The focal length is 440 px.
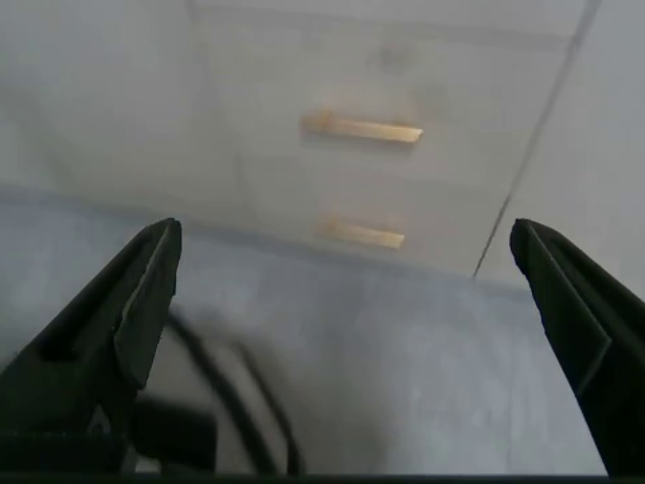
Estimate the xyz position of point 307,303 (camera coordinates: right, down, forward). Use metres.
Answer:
(-0.031, 0.122, 0.878)

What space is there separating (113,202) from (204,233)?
0.636 feet

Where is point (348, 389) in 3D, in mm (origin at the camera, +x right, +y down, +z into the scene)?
(47, 267, 796)

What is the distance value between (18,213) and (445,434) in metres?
1.096

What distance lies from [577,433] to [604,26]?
64.2 centimetres

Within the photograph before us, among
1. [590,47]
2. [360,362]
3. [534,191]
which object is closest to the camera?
[590,47]

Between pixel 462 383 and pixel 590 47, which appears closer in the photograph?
pixel 590 47

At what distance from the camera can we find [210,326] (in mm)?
866

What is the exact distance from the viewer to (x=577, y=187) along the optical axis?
0.572 m

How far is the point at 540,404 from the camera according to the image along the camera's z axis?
30.17 inches

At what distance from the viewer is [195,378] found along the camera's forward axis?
2.655ft

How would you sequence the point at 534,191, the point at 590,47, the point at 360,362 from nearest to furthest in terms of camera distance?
the point at 590,47, the point at 534,191, the point at 360,362

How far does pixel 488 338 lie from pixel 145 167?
27.30 inches

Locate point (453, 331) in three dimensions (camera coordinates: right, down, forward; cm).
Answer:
(24.9, 17.1, 83.9)

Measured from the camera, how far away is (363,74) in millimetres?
504

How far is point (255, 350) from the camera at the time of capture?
33.03 inches

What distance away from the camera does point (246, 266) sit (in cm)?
92.1

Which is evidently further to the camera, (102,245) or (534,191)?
(102,245)

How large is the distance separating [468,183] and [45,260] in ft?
3.052

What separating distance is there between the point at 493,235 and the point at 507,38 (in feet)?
1.092

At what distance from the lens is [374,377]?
2.634 feet

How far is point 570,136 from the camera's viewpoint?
512mm

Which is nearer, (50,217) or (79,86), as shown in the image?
(79,86)
